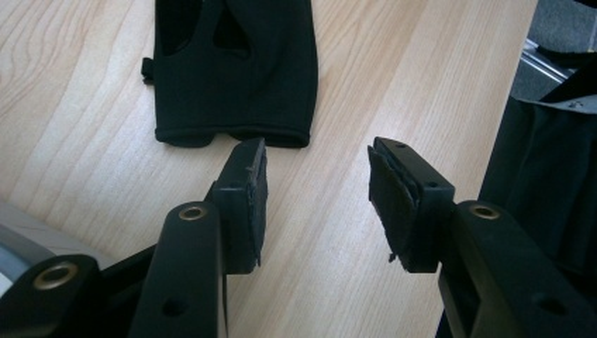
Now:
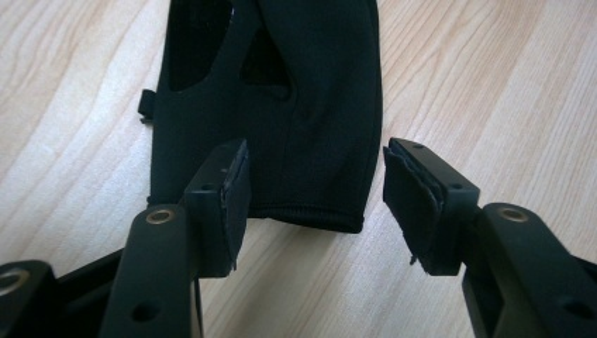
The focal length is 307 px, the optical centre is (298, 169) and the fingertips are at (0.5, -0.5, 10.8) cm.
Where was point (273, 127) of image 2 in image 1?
[240, 79]
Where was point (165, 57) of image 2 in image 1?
[156, 34]
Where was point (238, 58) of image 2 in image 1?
[210, 32]
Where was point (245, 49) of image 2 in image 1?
[215, 26]
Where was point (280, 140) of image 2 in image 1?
[246, 87]
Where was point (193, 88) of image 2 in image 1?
[180, 53]
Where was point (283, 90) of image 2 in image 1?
[245, 52]
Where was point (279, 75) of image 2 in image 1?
[241, 42]
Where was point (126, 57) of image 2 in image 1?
[125, 38]
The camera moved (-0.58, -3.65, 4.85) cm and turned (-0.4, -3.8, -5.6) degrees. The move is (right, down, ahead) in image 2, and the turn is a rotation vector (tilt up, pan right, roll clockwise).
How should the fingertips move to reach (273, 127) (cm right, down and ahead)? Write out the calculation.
In image 1: (240, 79)
Lens distortion: small
Without the rotation = (240, 79) rotated by (0.4, 3.8, 5.6) degrees = (270, 73)
Shift in y = 73 - 127 = -54 px
Pixels from centre = 73 - 169 = -96 px
Depth = (focal length * move down - pixels from centre * move ahead) / shift = (307 * (-3.65) - (-96) * 4.85) / (-54) = (-1120.55 - (-465.6)) / (-54) = -654.95 / (-54) = 12.1 cm
Right of the camera = (x - centre x) * depth / focal length = (273 - 298) * 12.1 / 307 = -1.0 cm
Down from the camera = (y - centre y) * depth / focal length = (127 - 169) * 12.1 / 307 = -1.7 cm
From the fingertips = (right, down, depth) - fingertips = (-1.0, -1.7, 12.1) - (0.5, -0.5, 10.8) = (-1.5, -1.2, 1.3) cm
Would the fingertips close on that exact spot? no
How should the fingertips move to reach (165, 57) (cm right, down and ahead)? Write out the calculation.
In image 1: (156, 34)
Lens distortion: small
Without the rotation = (156, 34) rotated by (0.4, 3.8, 5.6) degrees = (193, 23)
Shift in y = 23 - 57 = -34 px
Pixels from centre = 23 - 169 = -146 px
Depth = (focal length * move down - pixels from centre * move ahead) / shift = (307 * (-3.65) - (-146) * 4.85) / (-34) = (-1120.55 - (-708.1)) / (-34) = -412.45 / (-34) = 12.1 cm
Right of the camera = (x - centre x) * depth / focal length = (165 - 298) * 12.1 / 307 = -5.2 cm
Down from the camera = (y - centre y) * depth / focal length = (57 - 169) * 12.1 / 307 = -4.4 cm
From the fingertips = (right, down, depth) - fingertips = (-5.2, -4.4, 12.1) - (0.5, -0.5, 10.8) = (-5.7, -3.9, 1.3) cm
Would the fingertips close on that exact spot? no
